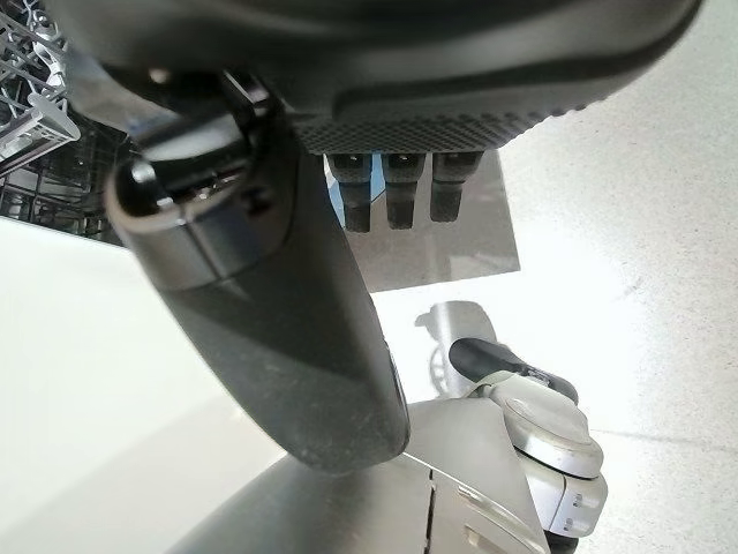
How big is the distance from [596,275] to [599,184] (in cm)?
15.7

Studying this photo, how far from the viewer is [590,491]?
225 millimetres

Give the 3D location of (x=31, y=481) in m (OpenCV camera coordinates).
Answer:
(-0.265, 0.152, 0.267)

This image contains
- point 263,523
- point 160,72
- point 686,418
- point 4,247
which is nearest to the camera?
point 160,72

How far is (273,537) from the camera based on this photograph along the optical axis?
0.073 meters

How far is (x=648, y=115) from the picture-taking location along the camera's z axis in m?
0.576

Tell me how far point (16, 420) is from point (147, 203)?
34.6 cm

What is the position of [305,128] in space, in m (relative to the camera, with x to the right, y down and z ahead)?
(-0.012, -0.031, 0.067)

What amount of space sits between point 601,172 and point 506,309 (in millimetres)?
280

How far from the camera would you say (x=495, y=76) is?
0.163 ft

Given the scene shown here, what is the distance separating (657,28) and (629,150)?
2.287 ft

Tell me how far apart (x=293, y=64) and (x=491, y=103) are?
3.2 cm

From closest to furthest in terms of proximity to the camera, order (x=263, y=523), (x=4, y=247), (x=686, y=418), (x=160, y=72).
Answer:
(x=160, y=72), (x=263, y=523), (x=4, y=247), (x=686, y=418)

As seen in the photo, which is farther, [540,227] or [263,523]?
[540,227]

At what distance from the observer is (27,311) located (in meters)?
0.288

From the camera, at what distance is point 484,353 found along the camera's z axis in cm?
59.3

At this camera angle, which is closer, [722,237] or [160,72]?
[160,72]

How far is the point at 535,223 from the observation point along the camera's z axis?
61.9cm

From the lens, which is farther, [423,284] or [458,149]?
[423,284]

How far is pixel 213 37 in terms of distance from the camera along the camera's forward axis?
40mm

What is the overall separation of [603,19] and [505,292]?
2.041 ft

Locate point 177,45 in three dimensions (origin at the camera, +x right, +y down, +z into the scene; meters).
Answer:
(-0.022, -0.028, 0.040)

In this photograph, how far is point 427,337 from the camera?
0.671 metres
